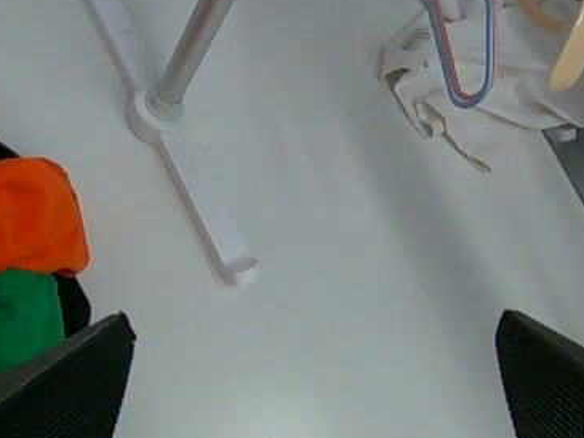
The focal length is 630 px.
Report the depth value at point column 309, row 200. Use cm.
64.6
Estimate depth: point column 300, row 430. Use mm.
548
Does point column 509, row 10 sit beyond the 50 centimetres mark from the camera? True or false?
true
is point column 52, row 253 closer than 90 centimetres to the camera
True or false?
true
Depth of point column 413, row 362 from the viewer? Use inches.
24.3
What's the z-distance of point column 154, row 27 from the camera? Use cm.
66.0
